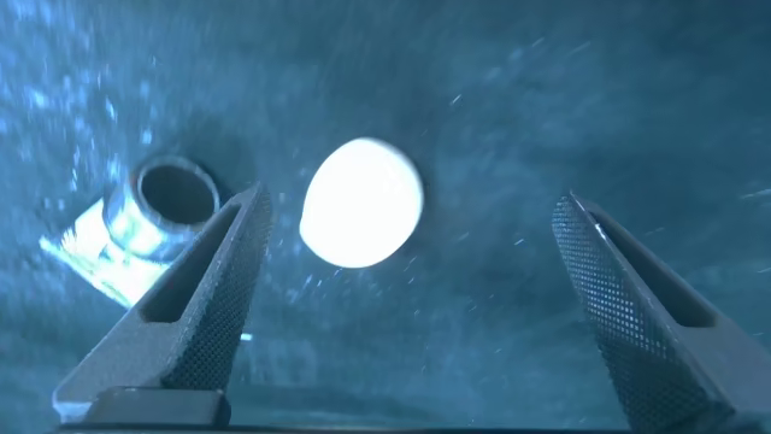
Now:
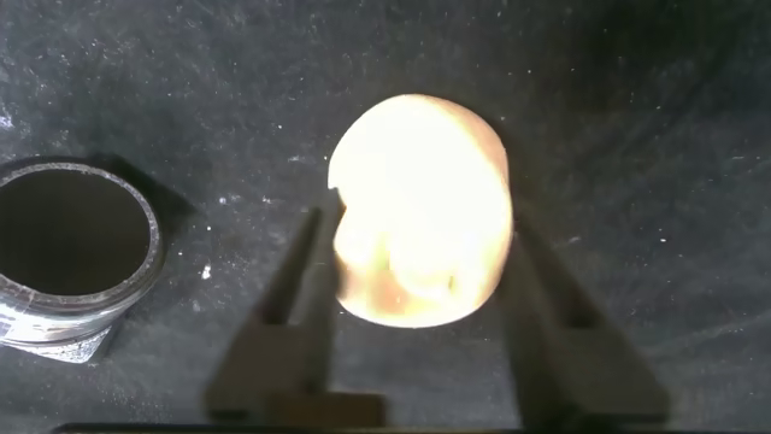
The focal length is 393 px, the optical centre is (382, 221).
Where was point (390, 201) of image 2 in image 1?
[346, 187]
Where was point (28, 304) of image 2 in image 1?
[157, 222]
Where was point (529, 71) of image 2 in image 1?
[424, 132]
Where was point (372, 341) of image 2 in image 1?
[339, 307]
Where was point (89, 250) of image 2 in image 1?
[184, 205]
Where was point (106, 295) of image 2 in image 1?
[191, 228]
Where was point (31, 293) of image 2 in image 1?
[159, 217]
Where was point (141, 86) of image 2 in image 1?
[226, 123]
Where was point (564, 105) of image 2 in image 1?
[445, 151]
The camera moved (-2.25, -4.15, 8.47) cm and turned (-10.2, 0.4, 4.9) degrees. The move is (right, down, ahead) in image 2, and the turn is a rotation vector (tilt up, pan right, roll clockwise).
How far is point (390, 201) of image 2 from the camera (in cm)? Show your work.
In image 1: (346, 187)
Lens distortion: small
Corrected for the turn = (346, 187) rotated by (10.2, -0.4, -4.9) degrees = (336, 118)
Disparity in y = 118 - 201 = -83 px
Pixels from centre = 118 - 221 = -103 px
Depth = (focal length * move down - pixels from centre * move ahead) / disparity = (393 * (-4.15) - (-103) * 8.47) / (-83) = (-1630.95 - (-872.41)) / (-83) = -758.54 / (-83) = 9.1 cm
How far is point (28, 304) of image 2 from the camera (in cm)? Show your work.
In image 1: (157, 222)
Lens distortion: small
Corrected for the turn = (157, 222) rotated by (10.2, -0.4, -4.9) degrees = (149, 171)
Disparity in y = 171 - 304 = -133 px
Pixels from centre = 171 - 221 = -50 px
Depth = (focal length * move down - pixels from centre * move ahead) / disparity = (393 * (-4.15) - (-50) * 8.47) / (-133) = (-1630.95 - (-423.5)) / (-133) = -1207.45 / (-133) = 9.1 cm
